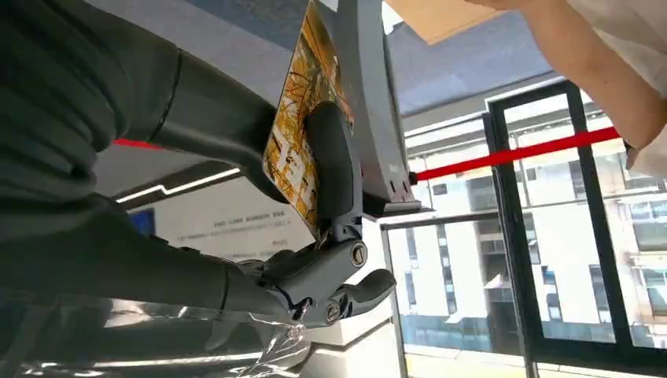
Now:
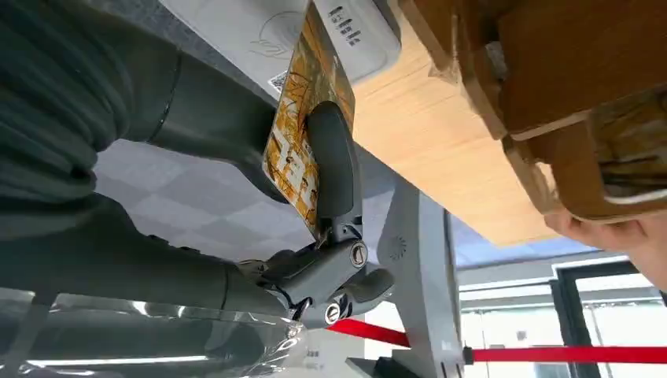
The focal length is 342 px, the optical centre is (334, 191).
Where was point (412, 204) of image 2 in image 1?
[353, 43]
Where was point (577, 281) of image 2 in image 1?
[505, 112]
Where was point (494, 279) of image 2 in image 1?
[434, 121]
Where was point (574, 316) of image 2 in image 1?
[501, 145]
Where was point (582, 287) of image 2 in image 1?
[509, 118]
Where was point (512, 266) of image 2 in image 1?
[450, 107]
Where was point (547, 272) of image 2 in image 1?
[480, 107]
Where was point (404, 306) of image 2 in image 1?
[355, 142]
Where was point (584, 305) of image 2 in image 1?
[510, 135]
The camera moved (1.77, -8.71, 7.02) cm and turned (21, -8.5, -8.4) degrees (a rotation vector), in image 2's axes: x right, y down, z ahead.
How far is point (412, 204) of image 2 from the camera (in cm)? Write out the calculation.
Same point in image 1: (353, 43)
Lens distortion: small
With the camera's turn undone = (353, 43) rotated by (-21, 8.5, 8.4) degrees = (413, 182)
Parallax in y = 182 − 204 = -22 px
Pixels from centre = 182 − 191 = -9 px
Depth = (focal length × move down − pixels from centre × move ahead) ÷ parallax = (342 × (-8.71) − (-9) × 7.02) ÷ (-22) = (-2978.82 − (-63.18)) ÷ (-22) = -2915.64 ÷ (-22) = 132.5 cm
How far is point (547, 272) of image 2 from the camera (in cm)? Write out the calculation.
Same point in image 1: (480, 107)
Lens distortion: small
With the camera's turn undone = (480, 107) rotated by (-21, 8.5, 8.4) degrees = (545, 260)
Parallax in y = 260 − 272 = -12 px
Pixels from centre = 260 − 191 = 69 px
Depth = (focal length × move down − pixels from centre × move ahead) ÷ parallax = (342 × (-8.71) − 69 × 7.02) ÷ (-12) = (-2978.82 − 484.38) ÷ (-12) = -3463.2 ÷ (-12) = 288.6 cm
